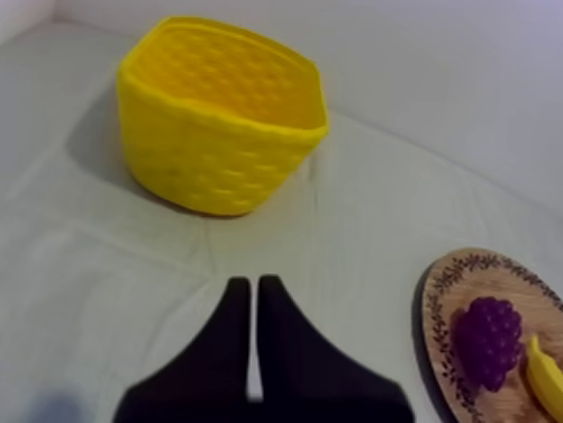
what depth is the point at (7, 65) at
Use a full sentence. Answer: The estimated depth of the point at (7, 65) from the camera is 19.0 in.
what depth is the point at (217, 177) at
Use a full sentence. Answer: The estimated depth of the point at (217, 177) from the camera is 14.7 in.
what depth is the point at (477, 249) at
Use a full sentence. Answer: The estimated depth of the point at (477, 249) from the camera is 20.8 in.
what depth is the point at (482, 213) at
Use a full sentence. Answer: The estimated depth of the point at (482, 213) from the camera is 25.0 in.
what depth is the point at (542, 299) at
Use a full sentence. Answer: The estimated depth of the point at (542, 299) from the camera is 20.2 in.
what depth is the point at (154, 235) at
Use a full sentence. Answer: The estimated depth of the point at (154, 235) from the camera is 14.8 in.
